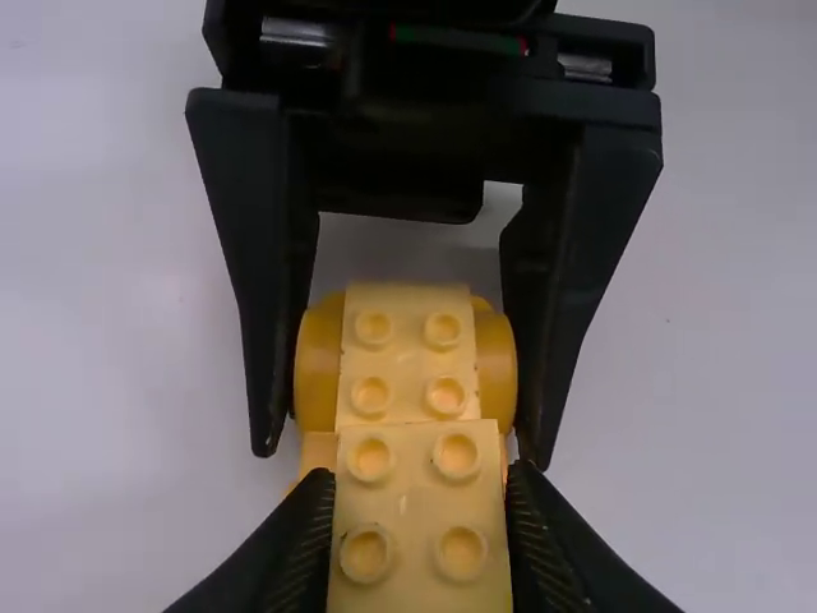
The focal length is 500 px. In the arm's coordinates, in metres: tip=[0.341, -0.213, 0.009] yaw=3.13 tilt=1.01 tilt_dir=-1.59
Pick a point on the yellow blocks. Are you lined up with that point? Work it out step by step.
Yellow blocks: at (415, 505)
Going straight down, the gripper lands at: (421, 495)
Offset right in the picture ≈ -0.001 m
Offset up in the picture ≈ -0.001 m
Picture right, in the arm's axes = (cos(yaw), sin(yaw)) = (cos(3.13), sin(3.13)) = (-1.000, 0.012)
Picture up, in the arm's axes = (-sin(yaw), cos(yaw)) = (-0.012, -1.000)
Move = offset right × picture right + offset up × picture up = -0.001 × (-1.000, 0.012) + (-0.001) × (-0.012, -1.000) = (0.001, 0.001) m
Target = tip + move = (0.341, -0.213) + (0.001, 0.001) = (0.342, -0.212) m
Distance to move = √(0.001² + 0.001²) = 0.001 m
Lined up (within 0.02 m)? 0.001 < 0.02, so yes
